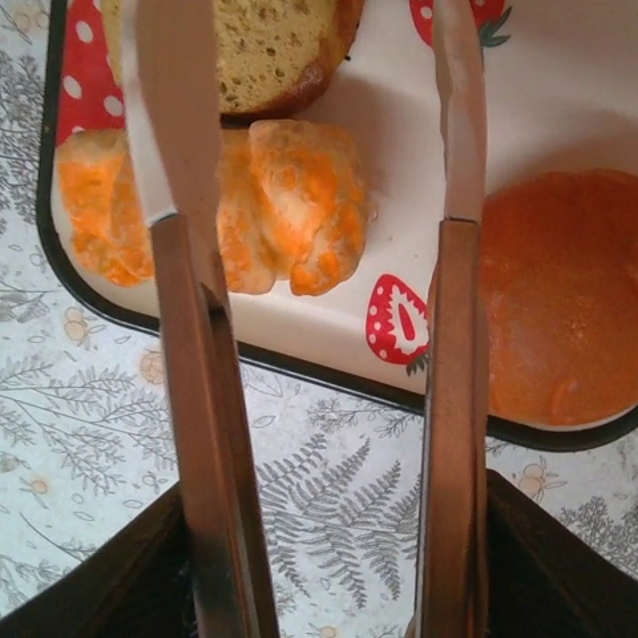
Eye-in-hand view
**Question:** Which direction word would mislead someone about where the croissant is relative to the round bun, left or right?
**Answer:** right

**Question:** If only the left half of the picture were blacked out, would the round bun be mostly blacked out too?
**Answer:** no

